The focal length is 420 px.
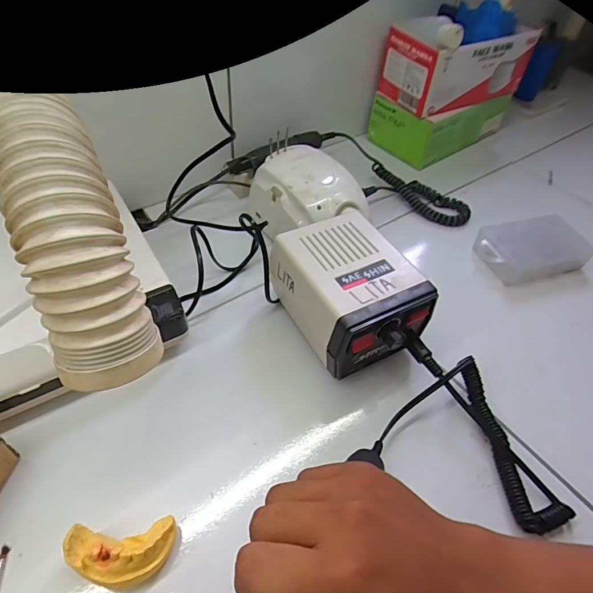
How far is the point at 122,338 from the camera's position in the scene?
24.5 cm

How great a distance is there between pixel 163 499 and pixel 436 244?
16.74 inches

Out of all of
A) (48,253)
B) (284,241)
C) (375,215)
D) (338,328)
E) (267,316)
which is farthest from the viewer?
(375,215)

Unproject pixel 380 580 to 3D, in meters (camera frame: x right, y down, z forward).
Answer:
(0.037, 0.125, 0.184)

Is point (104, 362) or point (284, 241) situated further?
point (284, 241)

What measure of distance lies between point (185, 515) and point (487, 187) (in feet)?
2.129

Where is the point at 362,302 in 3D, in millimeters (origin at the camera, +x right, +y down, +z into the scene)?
(53, 5, 339)

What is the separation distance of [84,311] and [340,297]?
0.617ft

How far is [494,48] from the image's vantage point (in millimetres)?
566

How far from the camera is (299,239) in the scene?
0.386m

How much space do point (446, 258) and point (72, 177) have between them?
444 mm

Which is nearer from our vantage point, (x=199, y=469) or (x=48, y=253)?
(x=48, y=253)

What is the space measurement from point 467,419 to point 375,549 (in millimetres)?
204

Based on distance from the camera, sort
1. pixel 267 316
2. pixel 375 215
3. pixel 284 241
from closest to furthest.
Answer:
pixel 284 241
pixel 267 316
pixel 375 215

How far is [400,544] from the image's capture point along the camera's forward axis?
0.660 ft

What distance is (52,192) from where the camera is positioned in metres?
0.223

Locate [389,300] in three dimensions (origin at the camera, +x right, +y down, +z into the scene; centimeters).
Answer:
(7.6, 0.4, 34.5)

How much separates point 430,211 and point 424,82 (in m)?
0.172

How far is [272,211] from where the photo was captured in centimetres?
48.1

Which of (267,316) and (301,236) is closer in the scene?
(301,236)

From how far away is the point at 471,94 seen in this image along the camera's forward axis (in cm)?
60.4

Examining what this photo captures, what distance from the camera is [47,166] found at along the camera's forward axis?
227 mm

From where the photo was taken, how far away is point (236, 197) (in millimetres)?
566
